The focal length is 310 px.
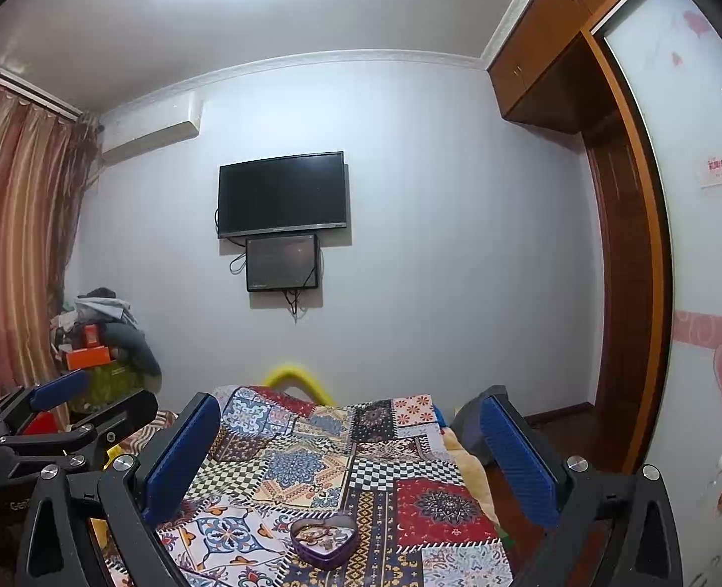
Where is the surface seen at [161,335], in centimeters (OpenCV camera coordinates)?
(-126.2, 25.0, 164.5)

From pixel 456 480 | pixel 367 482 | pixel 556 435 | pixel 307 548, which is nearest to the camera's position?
pixel 307 548

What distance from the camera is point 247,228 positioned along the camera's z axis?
158.4 centimetres

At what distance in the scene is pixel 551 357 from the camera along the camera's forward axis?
5.613 ft

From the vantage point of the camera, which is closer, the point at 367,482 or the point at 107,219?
the point at 367,482

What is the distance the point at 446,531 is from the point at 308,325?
140.2cm

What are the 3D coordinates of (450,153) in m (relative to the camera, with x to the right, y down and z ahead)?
(0.541, -0.842, 1.670)

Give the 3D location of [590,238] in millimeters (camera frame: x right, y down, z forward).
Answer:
(1612, -406, 1698)

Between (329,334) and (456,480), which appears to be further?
(329,334)

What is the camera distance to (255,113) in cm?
164.0

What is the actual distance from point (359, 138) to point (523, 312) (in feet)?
4.674

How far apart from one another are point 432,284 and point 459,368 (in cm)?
51.2

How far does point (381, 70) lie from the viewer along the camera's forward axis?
65.10 inches

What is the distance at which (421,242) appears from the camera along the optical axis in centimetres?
167.4

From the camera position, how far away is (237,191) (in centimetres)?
157.9

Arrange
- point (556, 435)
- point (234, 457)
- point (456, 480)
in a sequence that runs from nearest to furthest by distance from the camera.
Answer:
point (456, 480) < point (234, 457) < point (556, 435)

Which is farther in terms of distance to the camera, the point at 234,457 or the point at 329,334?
the point at 329,334

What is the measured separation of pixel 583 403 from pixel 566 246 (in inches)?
44.60

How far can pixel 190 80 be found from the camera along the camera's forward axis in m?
1.592

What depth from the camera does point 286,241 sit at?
5.222 ft

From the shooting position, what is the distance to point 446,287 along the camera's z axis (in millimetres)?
1681

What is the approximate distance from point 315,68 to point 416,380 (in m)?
2.091

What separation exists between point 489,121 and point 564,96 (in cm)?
56.6
